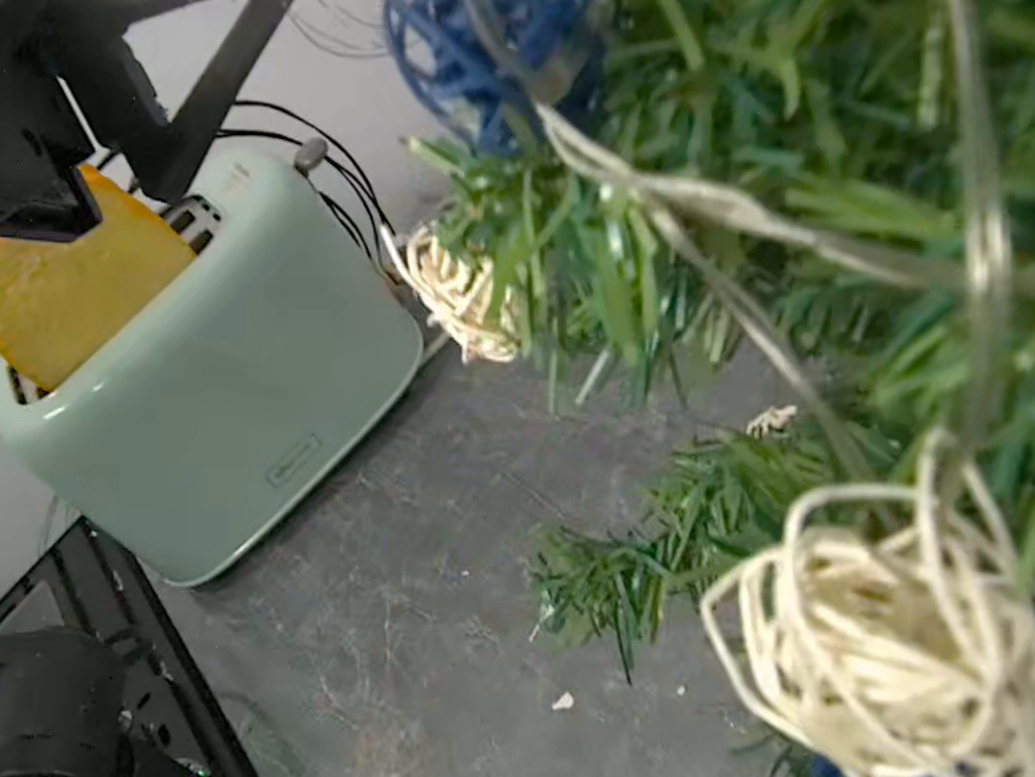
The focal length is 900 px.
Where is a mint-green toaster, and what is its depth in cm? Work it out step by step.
Location: (222, 403)
Edges: (74, 508), (345, 234)
Apparent span = √((345 − 74)² + (508 − 234)²) = 385 px
Physical span ≈ 21.6 cm
Depth = focal length × physical span ÷ apparent span = 900 × 21.6 ÷ 385 = 50.5 cm
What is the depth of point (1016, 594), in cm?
8.5
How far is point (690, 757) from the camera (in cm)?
37.5
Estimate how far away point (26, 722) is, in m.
0.38
